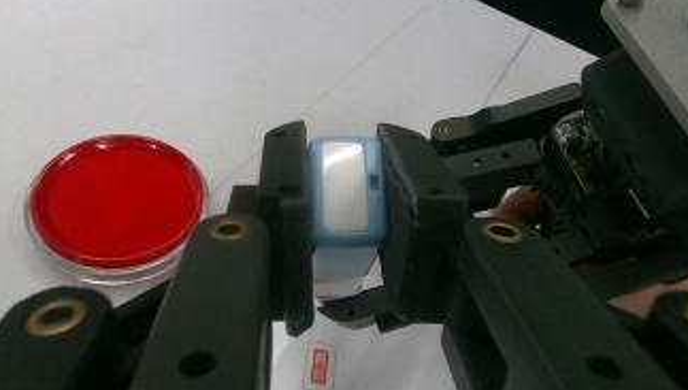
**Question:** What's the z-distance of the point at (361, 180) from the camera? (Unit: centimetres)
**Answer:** Roughly 10.4cm from the viewpoint.

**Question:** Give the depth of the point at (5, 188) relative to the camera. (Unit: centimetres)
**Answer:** Estimated at 20.4cm.

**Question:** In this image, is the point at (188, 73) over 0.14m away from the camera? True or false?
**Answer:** True.

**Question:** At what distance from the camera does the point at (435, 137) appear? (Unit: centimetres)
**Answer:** About 17.3cm from the camera.

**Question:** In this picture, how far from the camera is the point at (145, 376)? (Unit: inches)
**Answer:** Approximately 1.9in.

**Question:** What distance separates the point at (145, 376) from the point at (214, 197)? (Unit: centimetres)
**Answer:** Best guess: 19.2cm.

